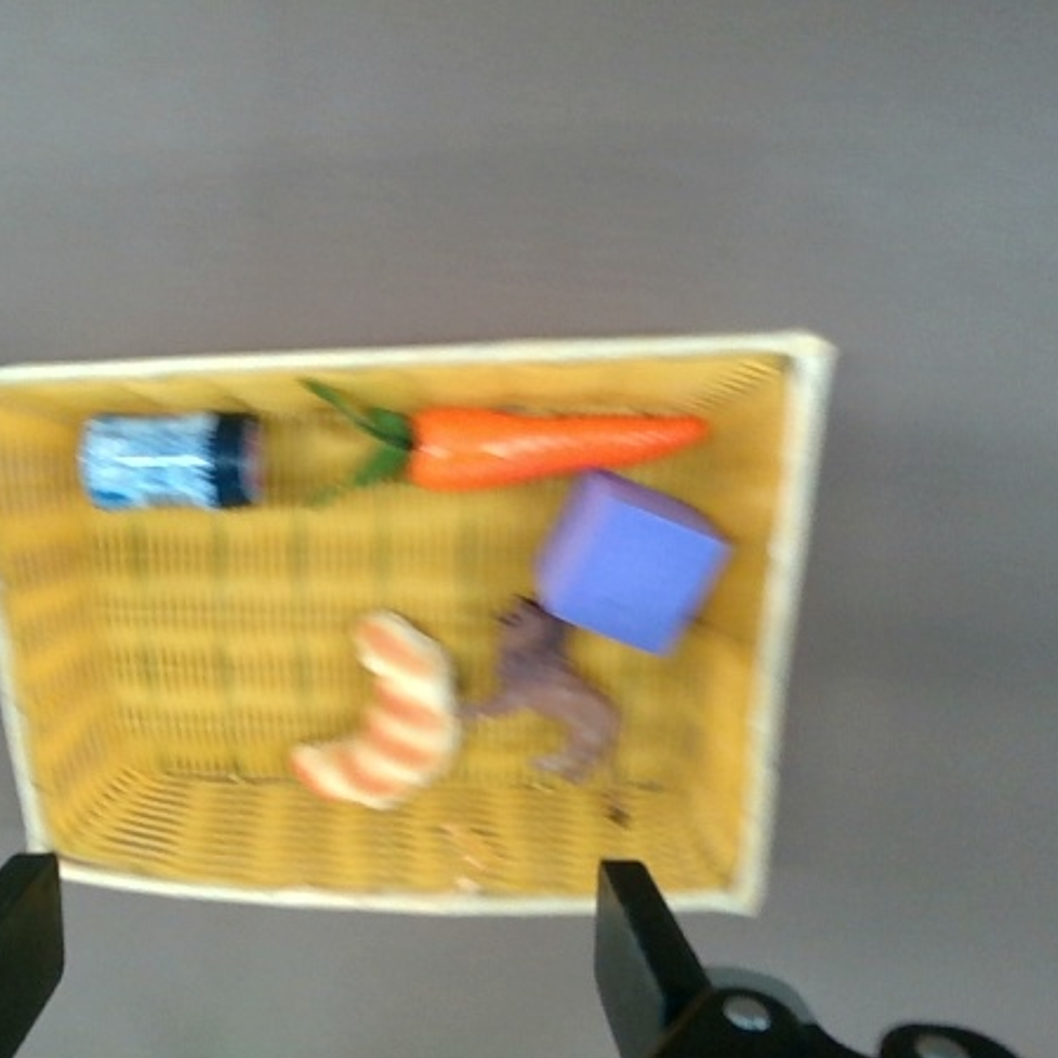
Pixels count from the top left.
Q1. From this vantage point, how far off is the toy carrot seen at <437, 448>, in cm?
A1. Estimated at 43 cm.

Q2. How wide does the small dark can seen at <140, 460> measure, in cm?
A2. roughly 4 cm

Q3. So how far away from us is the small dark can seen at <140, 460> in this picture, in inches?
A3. It's about 17 in away.

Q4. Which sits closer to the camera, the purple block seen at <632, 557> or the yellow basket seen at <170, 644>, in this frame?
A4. The closer one is the purple block.

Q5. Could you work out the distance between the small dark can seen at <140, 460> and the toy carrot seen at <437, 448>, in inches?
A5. 5 in or so.

